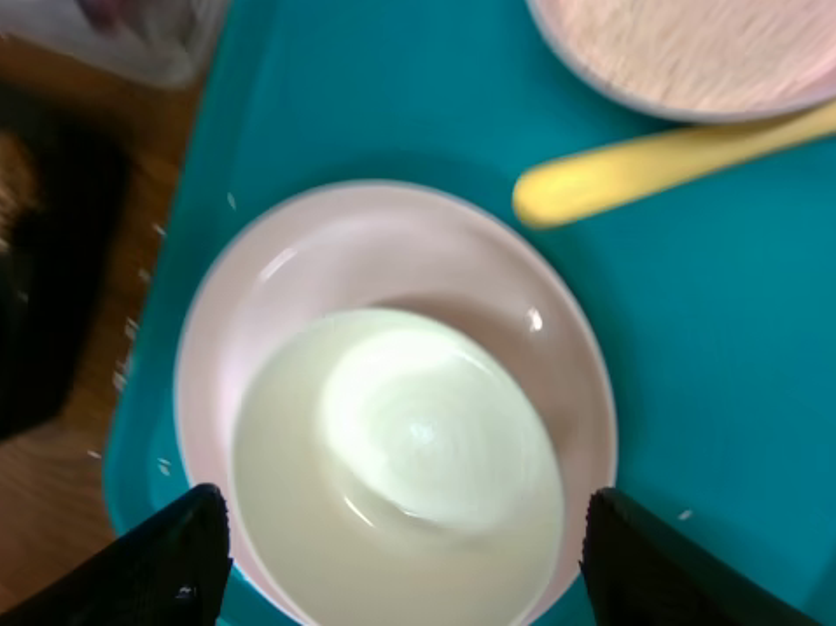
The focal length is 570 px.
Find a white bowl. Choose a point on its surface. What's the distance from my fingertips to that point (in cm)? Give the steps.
Where the fingertips would meet: pixel (402, 516), depth: about 9.5 cm
White bowl: pixel (387, 418), depth: about 23.9 cm
Ahead = object depth - fingertip depth = 23.9 - 9.5 = 14.4 cm
Right of the fingertips: about -0.7 cm
Down from the fingertips: about 1.2 cm
Total distance = sqrt(ahead^2 + right^2 + down^2) = sqrt(14.4^2 + (-0.7)^2 + 1.2^2) = 14.5 cm
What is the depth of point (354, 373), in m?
0.243
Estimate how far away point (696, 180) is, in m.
0.197
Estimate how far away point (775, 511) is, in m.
0.194
